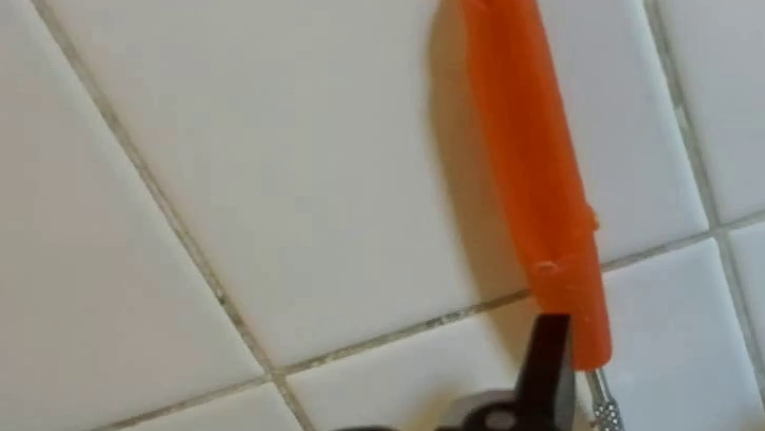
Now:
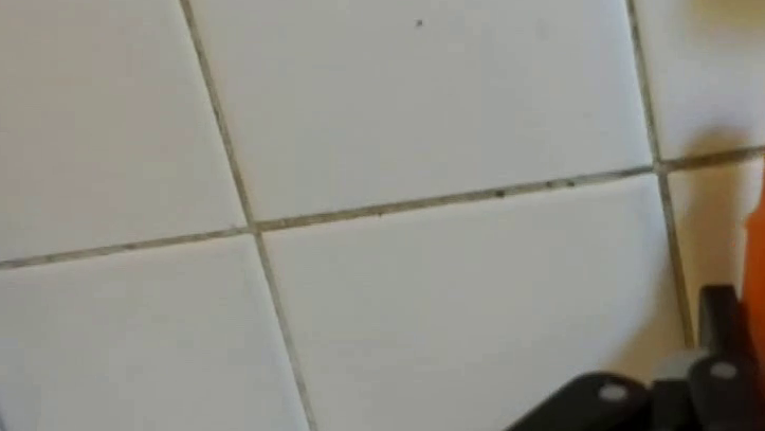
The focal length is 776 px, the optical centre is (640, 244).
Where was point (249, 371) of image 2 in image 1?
[33, 130]
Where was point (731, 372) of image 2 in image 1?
on the gripper
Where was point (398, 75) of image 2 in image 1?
out of view
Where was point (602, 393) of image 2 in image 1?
on the gripper
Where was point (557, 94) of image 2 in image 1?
out of view
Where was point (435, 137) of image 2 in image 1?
out of view
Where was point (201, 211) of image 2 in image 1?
out of view
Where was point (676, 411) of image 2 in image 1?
on the gripper
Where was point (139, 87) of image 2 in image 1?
out of view
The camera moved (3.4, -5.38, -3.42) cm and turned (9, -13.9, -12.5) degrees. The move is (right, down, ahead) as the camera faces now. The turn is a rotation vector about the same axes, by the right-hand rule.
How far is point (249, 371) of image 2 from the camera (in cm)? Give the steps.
In image 1: (33, 130)
Lens distortion: small
Corrected for the turn = (33, 130) rotated by (-9, 13.9, 12.5) degrees = (319, 169)
Parallax in y = 169 - 371 = -202 px
Pixels from centre = 169 - 244 = -75 px
Depth = (focal length * move down - pixels from centre * move ahead) / parallax = (776 * (-5.38) - (-75) * (-3.42)) / (-202) = (-4174.88 - 256.5) / (-202) = -4431.38 / (-202) = 21.9 cm
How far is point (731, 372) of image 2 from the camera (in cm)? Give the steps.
In image 1: it moves with the camera, so can't triangulate
Depth ≈ 12.6 cm
